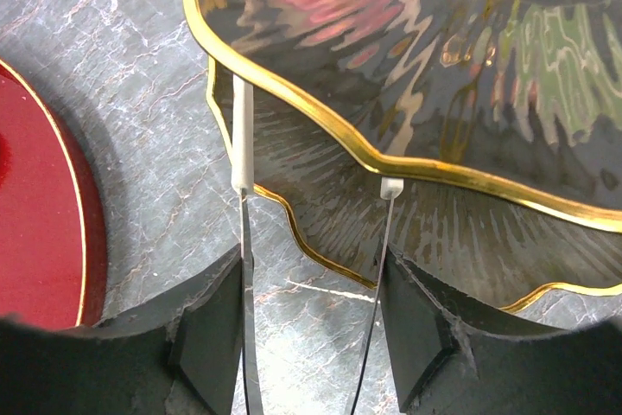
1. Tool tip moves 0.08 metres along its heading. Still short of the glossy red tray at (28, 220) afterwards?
No
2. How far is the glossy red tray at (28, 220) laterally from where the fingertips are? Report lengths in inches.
left by 6.8
